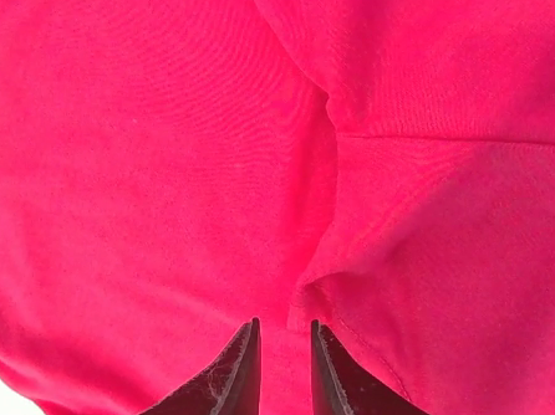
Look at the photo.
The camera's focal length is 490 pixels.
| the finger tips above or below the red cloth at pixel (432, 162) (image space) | Below |
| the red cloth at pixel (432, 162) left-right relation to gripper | Right |
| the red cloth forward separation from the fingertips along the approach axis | 4.0cm |
